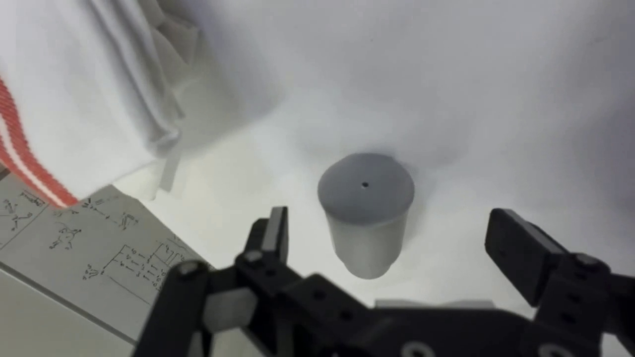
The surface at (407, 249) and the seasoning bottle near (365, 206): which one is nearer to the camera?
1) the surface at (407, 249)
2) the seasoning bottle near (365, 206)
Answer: 2) the seasoning bottle near (365, 206)
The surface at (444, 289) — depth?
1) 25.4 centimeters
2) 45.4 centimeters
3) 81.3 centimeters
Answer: 1) 25.4 centimeters
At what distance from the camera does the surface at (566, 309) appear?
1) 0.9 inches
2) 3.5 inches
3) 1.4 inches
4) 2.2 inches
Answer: 2) 3.5 inches
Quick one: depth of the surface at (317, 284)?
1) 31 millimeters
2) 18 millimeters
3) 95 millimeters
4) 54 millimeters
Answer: 3) 95 millimeters
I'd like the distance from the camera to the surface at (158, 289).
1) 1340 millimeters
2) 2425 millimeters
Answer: 1) 1340 millimeters
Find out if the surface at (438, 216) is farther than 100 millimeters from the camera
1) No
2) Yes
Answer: 2) Yes
